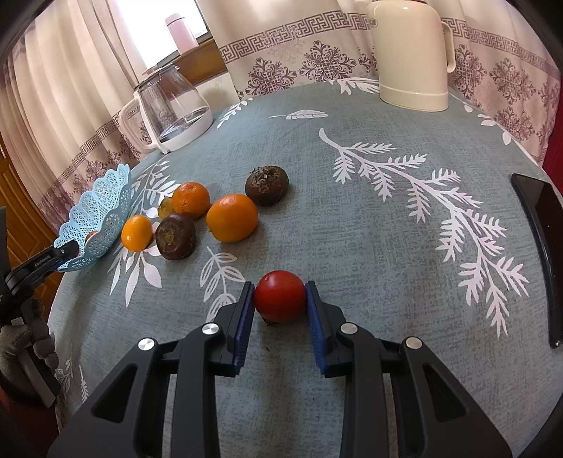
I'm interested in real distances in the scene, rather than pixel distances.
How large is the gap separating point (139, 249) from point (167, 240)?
0.068 m

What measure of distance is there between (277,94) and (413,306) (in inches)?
19.25

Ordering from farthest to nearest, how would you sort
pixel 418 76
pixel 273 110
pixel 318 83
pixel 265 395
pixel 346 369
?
pixel 318 83 → pixel 273 110 → pixel 418 76 → pixel 265 395 → pixel 346 369

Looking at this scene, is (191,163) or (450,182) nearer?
(450,182)

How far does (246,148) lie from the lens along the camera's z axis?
0.278 m

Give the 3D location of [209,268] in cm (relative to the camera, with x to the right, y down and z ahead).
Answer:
(-5.7, 2.8, 16.6)

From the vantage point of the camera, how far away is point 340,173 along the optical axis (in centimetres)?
18.7

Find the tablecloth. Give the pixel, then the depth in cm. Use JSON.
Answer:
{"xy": [352, 229], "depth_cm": 14.7}

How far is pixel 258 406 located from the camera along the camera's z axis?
0.090 meters

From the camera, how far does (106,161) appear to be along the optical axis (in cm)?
65.8

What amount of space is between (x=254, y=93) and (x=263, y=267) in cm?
50.6

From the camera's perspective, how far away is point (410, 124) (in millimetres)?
212

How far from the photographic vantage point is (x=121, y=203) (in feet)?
0.757

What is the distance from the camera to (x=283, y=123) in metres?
0.298

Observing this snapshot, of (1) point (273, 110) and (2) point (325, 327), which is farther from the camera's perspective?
(1) point (273, 110)

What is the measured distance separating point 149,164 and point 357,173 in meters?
0.450

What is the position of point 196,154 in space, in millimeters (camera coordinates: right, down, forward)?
(-140, -132, 332)

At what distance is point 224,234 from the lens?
0.164 meters
